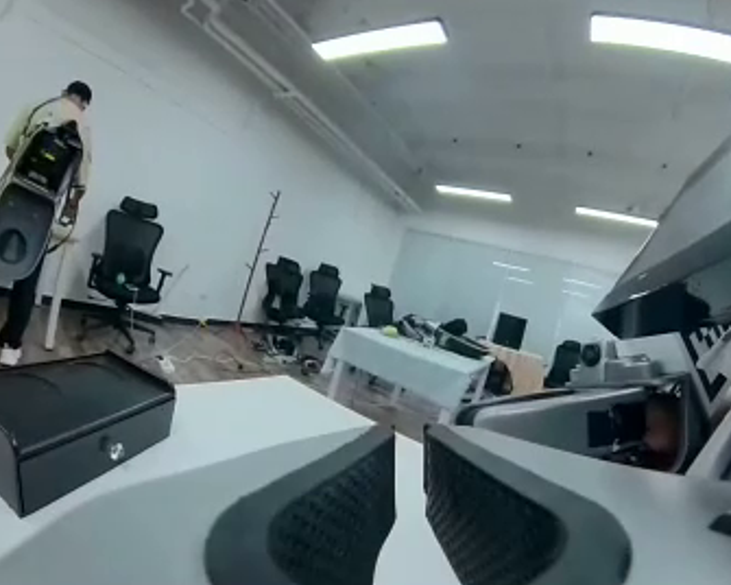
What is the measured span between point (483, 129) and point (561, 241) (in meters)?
2.362

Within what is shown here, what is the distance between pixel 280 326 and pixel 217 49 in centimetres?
340.8

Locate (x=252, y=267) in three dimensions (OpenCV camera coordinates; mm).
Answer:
(-1400, -297, 4011)

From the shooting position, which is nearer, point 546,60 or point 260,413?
point 260,413

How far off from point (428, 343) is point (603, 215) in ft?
11.330

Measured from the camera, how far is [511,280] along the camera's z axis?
5.237 m

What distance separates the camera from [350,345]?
195.7 centimetres

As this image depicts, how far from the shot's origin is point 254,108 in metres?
3.335

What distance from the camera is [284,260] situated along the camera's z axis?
13.158ft

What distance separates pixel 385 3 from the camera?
2.433 metres

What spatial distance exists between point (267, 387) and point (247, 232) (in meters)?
3.410

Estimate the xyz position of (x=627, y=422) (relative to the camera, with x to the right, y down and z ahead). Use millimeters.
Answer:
(142, 76, 145)

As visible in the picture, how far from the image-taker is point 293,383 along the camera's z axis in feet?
2.735

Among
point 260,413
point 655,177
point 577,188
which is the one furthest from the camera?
point 577,188

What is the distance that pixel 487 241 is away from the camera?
555.5 cm

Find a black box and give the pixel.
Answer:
(64, 420)

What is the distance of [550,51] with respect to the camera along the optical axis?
2.300 metres

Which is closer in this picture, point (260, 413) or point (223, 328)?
point (260, 413)
